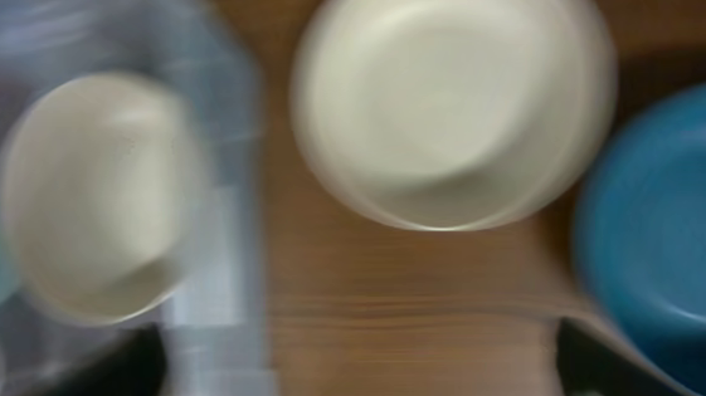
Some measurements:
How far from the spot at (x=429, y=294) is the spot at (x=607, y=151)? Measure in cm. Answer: 17.3 centimeters
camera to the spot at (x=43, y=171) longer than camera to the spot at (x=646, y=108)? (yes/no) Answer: yes
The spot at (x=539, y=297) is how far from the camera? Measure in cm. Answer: 31.2 centimeters
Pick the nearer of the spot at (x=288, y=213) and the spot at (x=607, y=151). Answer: the spot at (x=607, y=151)
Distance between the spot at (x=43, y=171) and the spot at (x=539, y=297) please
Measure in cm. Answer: 42.6 centimeters
